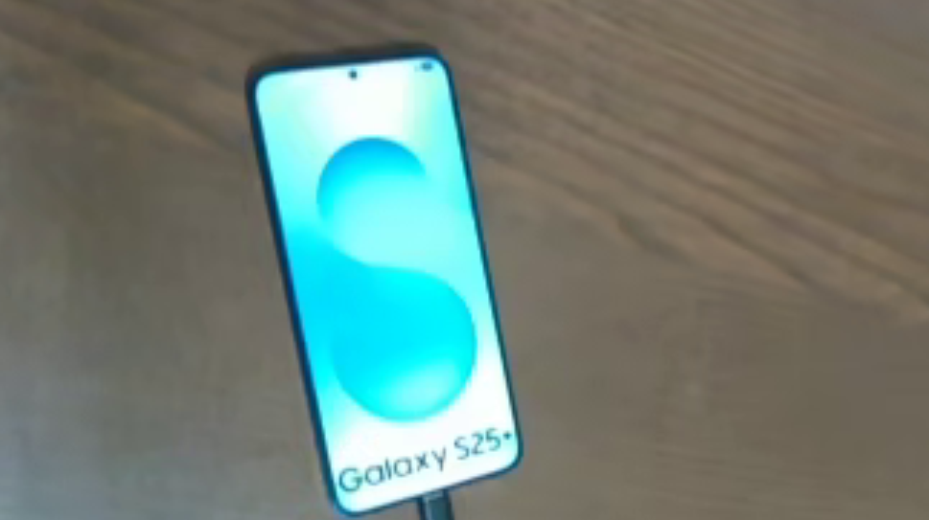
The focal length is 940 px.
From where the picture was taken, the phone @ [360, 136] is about 0.328 metres away.
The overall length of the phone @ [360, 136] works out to 0.161 metres.
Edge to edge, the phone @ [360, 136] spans 0.074 metres.
